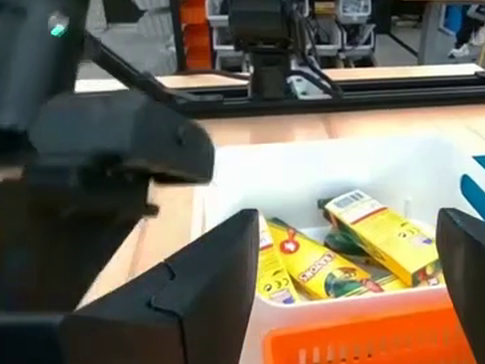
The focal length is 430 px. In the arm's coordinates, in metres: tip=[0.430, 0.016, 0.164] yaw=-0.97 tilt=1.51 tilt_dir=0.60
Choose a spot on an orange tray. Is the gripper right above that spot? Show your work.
Orange tray: pixel (403, 348)
Going straight down, the gripper lands: below the image
Offset right in the image: about 0.039 m
Offset up in the image: about 0.069 m
Image right, in the arm's axes = (cos(yaw), sin(yaw)) = (cos(-0.97), sin(-0.97)) = (0.565, -0.825)
Image up, in the arm's axes = (-sin(yaw), cos(yaw)) = (0.825, 0.565)
Move = offset right * image right + offset up * image up = 0.039 * (0.565, -0.825) + 0.069 * (0.825, 0.565) = (0.079, 0.007) m
New position = tip + move = (0.430, 0.016) + (0.079, 0.007) = (0.509, 0.023) m
Length of the move = sqrt(0.079^2 + 0.007^2) = 0.079 m
Lined up (within 0.02 m)? 0.079 >= 0.02, so no
